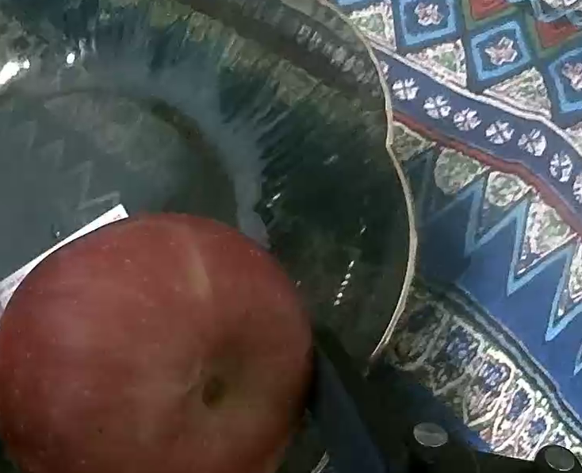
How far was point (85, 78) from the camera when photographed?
7.42 inches

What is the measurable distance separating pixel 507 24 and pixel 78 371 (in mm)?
212

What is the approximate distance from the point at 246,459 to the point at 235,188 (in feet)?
0.34

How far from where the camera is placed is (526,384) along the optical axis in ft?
0.50

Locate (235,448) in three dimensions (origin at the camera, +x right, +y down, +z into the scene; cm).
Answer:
(-0.9, 4.0, 8.6)

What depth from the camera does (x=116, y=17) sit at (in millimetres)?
177

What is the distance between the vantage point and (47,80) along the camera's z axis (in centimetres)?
18.8

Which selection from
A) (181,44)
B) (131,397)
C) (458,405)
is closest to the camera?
(131,397)

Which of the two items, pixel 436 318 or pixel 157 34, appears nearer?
pixel 436 318

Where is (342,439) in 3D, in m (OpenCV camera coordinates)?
(0.012, 0.039, 0.089)

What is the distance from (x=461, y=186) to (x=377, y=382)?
7.2cm

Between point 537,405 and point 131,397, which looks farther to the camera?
point 537,405

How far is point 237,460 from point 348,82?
0.11m

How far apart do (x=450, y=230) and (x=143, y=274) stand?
0.11 m

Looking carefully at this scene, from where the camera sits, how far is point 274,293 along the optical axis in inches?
3.98

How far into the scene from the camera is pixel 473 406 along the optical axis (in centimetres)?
14.7

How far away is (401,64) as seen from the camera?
19.0 centimetres

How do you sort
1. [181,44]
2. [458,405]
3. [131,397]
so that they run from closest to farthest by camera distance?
[131,397], [458,405], [181,44]

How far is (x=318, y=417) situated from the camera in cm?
10.1

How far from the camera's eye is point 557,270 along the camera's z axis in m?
0.16

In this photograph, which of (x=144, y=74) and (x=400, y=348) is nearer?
(x=400, y=348)

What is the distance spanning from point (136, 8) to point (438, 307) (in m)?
0.16

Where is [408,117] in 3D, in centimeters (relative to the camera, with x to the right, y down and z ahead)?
(4.7, -4.4, 18.4)
